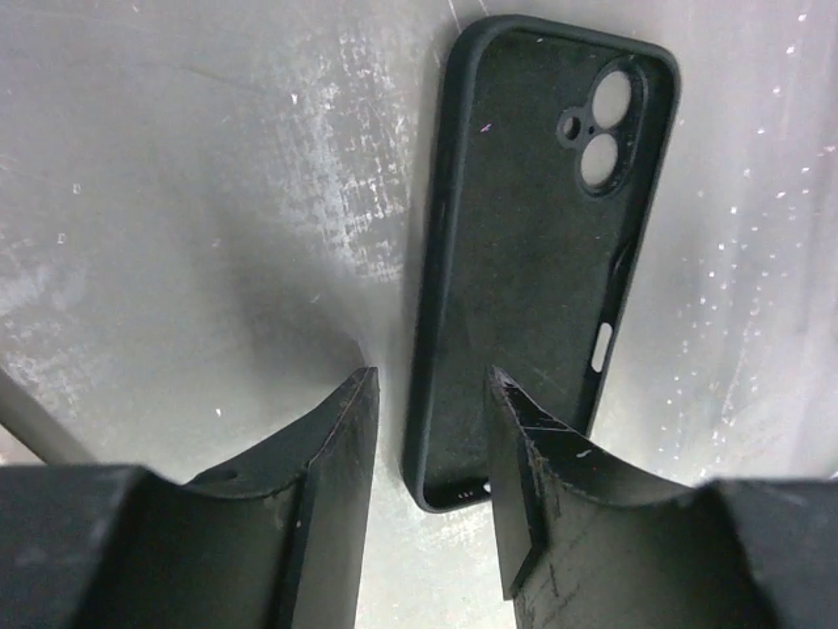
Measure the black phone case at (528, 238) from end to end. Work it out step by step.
True span ≈ 15.2 cm
Edges: (474, 501), (573, 28)
Span in pixels = √((573 - 474)² + (501 - 28)²) = 483 px
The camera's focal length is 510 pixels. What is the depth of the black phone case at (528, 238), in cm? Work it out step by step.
Depth = focal length × true span / span in pixels = 510 × 15.2 / 483 = 16.0 cm
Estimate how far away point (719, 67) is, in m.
0.171
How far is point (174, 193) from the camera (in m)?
0.110
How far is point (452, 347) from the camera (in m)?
0.159
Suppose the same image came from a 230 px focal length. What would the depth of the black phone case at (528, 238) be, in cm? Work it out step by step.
Depth = focal length × true span / span in pixels = 230 × 15.2 / 483 = 7.2 cm
